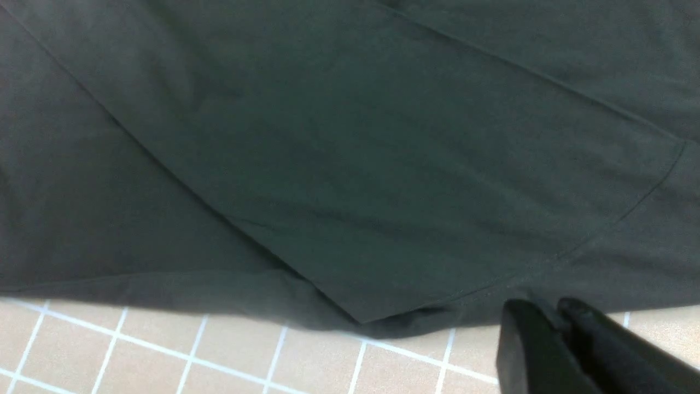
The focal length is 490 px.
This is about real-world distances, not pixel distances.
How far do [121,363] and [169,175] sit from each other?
0.116 m

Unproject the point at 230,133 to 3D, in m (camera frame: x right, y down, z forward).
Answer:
(-0.084, -0.047, 0.324)

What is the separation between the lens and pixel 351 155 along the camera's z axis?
12.51 inches

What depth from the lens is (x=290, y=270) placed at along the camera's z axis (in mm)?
303

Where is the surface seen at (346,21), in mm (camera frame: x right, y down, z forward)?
(-9, -126, 339)

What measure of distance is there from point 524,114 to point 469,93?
0.038 m

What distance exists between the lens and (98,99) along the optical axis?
1.086ft

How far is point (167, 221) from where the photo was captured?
1.022 feet

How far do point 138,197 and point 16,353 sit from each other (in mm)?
115

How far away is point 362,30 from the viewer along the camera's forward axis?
33.7 centimetres

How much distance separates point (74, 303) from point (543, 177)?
29.7 cm

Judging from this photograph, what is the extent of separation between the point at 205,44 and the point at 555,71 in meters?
0.235

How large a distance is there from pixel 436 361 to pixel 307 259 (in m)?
0.097

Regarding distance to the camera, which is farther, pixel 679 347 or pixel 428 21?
pixel 428 21

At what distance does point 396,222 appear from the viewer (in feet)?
1.005

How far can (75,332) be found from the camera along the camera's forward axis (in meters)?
0.298

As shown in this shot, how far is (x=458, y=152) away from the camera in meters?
0.316

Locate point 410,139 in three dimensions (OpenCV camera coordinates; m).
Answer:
(0.032, -0.043, 0.319)

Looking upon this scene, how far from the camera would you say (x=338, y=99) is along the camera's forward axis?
0.327 m
